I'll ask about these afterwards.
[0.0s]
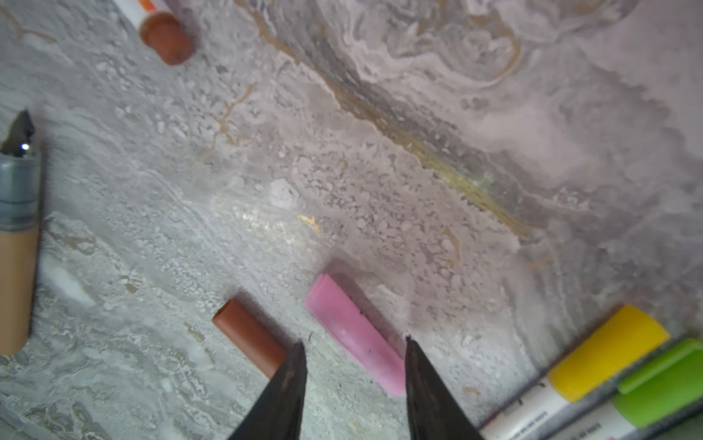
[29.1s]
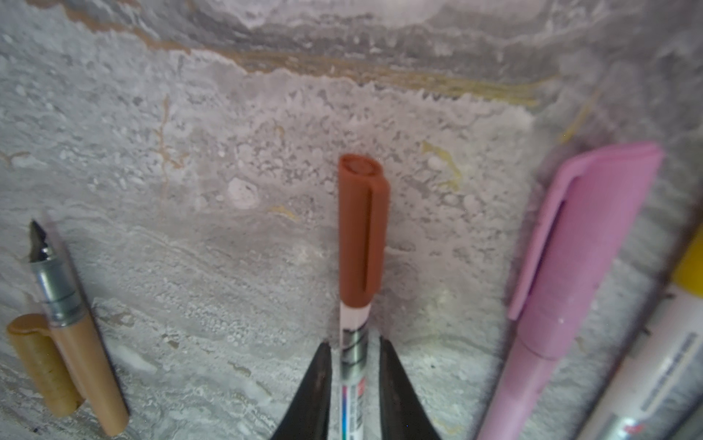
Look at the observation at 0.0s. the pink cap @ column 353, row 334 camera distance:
9 cm
